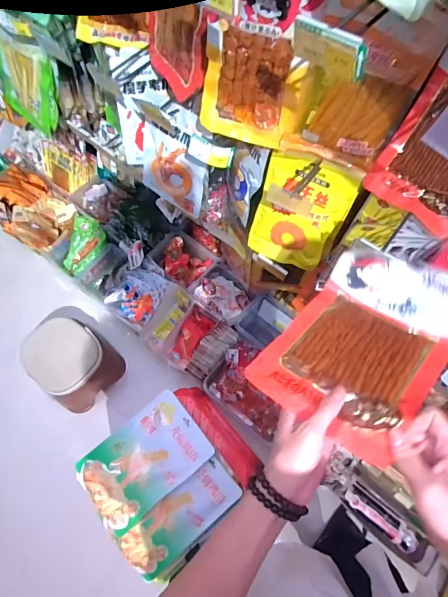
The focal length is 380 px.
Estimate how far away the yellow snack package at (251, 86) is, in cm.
64.2
